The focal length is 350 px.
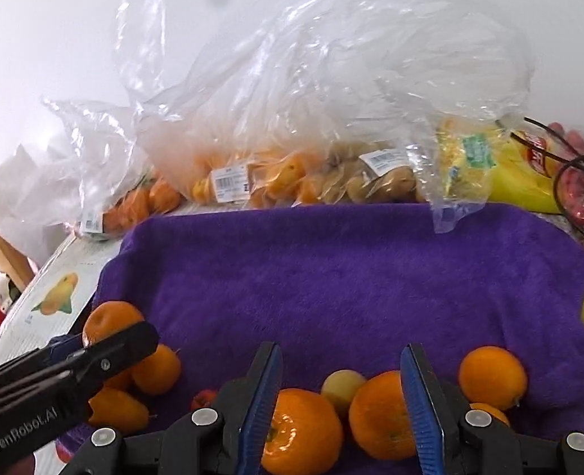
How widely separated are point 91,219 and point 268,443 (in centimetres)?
35.1

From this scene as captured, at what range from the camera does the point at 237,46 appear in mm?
219

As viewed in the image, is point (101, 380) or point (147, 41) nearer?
point (101, 380)

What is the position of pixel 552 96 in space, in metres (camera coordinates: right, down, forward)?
(0.290, -0.172, 0.293)

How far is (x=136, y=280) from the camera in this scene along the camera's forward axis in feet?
0.925

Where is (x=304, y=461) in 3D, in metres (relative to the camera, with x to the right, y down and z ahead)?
(0.002, 0.093, 0.124)

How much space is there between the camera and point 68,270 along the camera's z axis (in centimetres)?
37.4

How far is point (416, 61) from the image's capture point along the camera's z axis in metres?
0.210

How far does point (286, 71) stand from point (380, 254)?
0.513 feet

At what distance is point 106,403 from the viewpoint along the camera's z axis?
0.169 meters

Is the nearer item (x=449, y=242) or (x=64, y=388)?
(x=64, y=388)

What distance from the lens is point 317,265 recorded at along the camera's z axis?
0.866ft

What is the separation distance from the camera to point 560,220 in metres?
0.220

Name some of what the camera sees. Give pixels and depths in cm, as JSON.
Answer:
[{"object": "yellowish fruit", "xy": [344, 388], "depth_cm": 15.7}]

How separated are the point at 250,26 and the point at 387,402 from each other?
0.400 m

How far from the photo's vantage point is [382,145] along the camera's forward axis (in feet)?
1.012

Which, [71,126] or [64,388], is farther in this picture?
[71,126]

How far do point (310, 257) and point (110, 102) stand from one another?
0.445 meters
